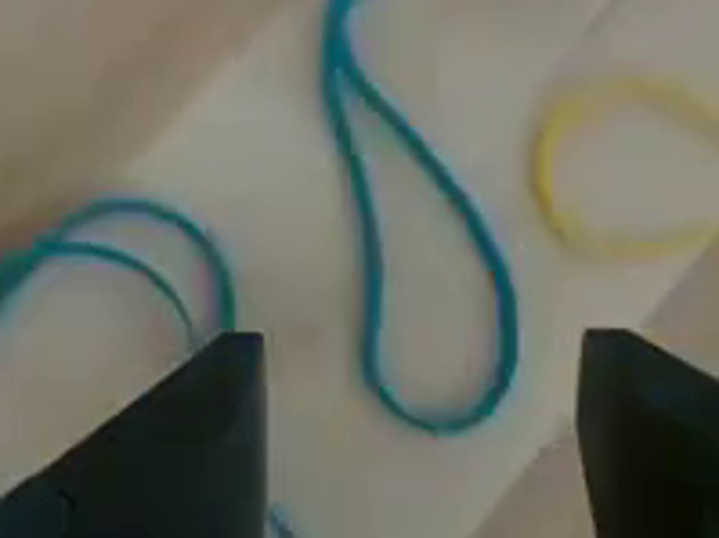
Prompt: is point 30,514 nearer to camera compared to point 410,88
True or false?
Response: true

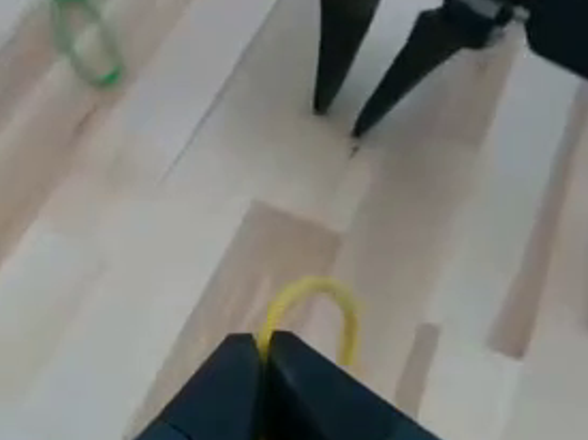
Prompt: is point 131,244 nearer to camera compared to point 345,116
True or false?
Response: true

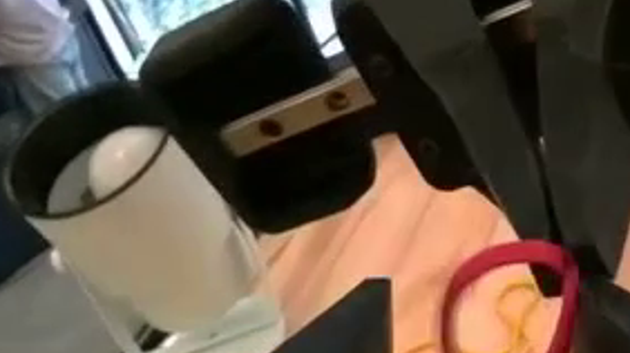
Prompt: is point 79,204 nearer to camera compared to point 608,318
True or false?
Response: false

